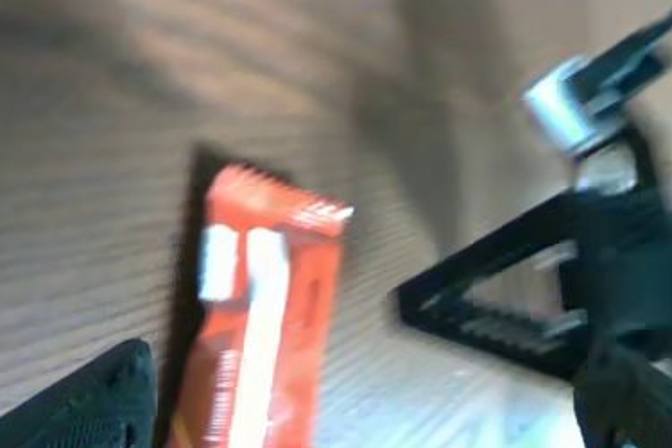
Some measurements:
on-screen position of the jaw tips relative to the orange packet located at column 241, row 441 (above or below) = above
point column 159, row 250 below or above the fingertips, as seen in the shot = above
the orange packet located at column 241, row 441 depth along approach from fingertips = 3.8cm
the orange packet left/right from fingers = left: 3.2cm
